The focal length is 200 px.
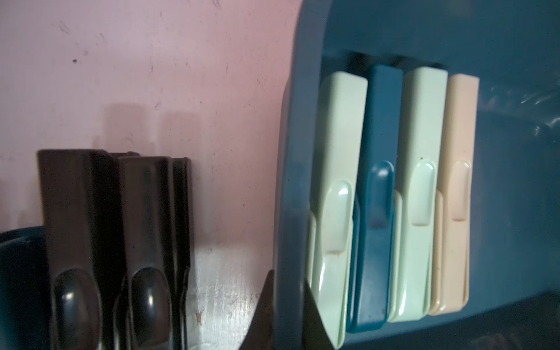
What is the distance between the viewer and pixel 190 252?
0.12 m

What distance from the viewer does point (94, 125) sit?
0.357 feet

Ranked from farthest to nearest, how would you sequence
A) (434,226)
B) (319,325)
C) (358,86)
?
(434,226)
(358,86)
(319,325)

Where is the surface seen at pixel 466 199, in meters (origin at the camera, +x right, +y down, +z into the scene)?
(0.118, 0.016, 0.124)

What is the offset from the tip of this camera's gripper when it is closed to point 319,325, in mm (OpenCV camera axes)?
(13, -3, -31)

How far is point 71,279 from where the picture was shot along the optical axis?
3.12 inches

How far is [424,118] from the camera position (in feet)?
0.37

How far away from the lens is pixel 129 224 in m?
0.08

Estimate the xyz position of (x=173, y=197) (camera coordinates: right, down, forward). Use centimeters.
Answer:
(-5.1, 1.1, 9.4)

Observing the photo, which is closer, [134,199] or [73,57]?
[134,199]

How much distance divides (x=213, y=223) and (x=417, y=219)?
125 mm

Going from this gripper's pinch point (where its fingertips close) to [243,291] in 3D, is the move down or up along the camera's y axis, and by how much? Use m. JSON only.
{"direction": "down", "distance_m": 0.025}

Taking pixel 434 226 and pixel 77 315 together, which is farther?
pixel 434 226

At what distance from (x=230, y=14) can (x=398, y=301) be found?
0.642 ft

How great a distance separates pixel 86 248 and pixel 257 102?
0.359ft

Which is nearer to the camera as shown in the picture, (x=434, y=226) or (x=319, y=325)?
(x=319, y=325)

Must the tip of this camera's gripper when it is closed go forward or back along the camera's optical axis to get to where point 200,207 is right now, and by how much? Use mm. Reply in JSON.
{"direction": "forward", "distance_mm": 28}

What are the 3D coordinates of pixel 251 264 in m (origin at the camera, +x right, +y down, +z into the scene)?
(-0.019, 0.059, 0.133)

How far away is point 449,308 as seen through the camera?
0.12 meters

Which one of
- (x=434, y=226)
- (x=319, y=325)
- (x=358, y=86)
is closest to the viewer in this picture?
(x=319, y=325)

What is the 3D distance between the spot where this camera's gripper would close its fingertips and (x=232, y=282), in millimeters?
50

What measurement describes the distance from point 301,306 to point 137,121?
12.4cm

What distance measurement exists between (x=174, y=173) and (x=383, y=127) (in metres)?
0.11

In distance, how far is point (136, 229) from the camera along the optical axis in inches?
3.34

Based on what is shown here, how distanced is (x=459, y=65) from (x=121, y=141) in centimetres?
20.9

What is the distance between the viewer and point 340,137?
10.0 centimetres

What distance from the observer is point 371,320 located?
0.11 m
